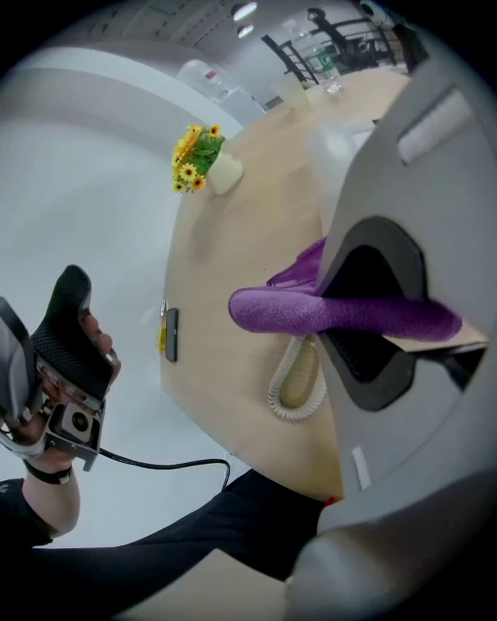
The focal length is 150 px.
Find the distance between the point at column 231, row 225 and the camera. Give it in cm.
29.8 centimeters
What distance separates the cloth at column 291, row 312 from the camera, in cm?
10.1 centimeters
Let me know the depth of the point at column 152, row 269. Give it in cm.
52.9 centimeters
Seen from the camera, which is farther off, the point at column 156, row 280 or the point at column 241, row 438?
the point at column 156, row 280
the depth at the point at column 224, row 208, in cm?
32.6 centimeters
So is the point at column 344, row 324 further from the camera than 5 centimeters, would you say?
yes
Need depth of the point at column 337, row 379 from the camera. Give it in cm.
6.5 centimeters
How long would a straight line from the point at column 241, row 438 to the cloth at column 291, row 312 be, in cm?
26.6 centimeters
